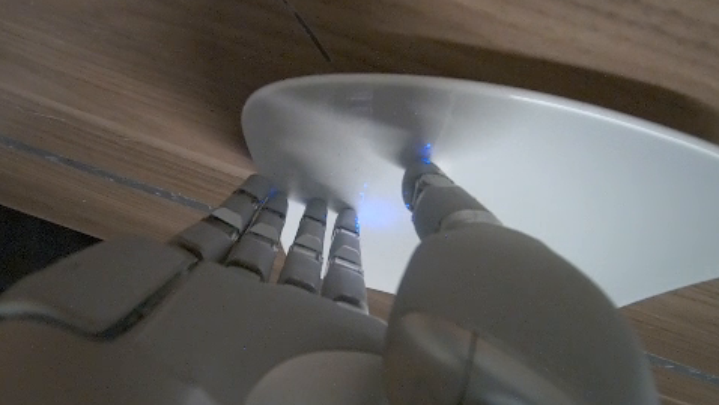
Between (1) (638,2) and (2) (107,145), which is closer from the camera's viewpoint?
(1) (638,2)

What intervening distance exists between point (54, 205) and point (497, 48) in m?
0.350

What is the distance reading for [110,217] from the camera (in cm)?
26.0

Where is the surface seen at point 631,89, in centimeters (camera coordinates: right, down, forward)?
(7.7, -3.0, 10.5)

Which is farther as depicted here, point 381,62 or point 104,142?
point 104,142

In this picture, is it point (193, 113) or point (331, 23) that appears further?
point (193, 113)

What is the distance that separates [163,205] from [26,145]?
0.293 feet

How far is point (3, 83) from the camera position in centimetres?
15.1

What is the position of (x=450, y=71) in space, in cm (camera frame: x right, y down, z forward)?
(2.8, -3.8, 10.7)

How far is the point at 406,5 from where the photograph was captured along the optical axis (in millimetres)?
95

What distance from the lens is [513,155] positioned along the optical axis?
4.70 inches

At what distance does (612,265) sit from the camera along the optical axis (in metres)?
0.164

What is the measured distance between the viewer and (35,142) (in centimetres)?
18.9

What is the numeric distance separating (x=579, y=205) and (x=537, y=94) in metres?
0.053

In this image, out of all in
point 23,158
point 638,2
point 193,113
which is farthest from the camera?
point 23,158

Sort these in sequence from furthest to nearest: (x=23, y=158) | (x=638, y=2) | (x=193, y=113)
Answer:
(x=23, y=158) > (x=193, y=113) > (x=638, y=2)

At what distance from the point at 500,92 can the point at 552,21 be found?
0.063 ft

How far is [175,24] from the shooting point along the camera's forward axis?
0.111m

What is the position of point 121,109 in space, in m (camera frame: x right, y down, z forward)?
(-0.116, -0.042, 0.151)

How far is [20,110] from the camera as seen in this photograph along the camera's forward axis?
165mm

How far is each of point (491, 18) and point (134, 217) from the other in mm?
271

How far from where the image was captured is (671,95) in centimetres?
10.5

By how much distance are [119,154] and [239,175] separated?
7.7 cm
